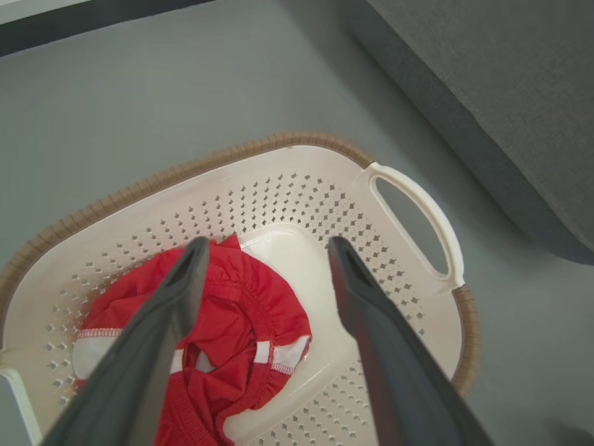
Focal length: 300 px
The estimated depth of the cloth at [234, 297] from the camera is 27 cm.
The estimated depth of the point at [255, 236] from the camera is 35 cm.
The estimated depth of the point at [215, 339] from the camera is 26 cm.
The estimated depth of the point at [268, 39] from the camera is 45 cm.
The estimated depth of the point at [92, 227] from the camera is 19 cm.
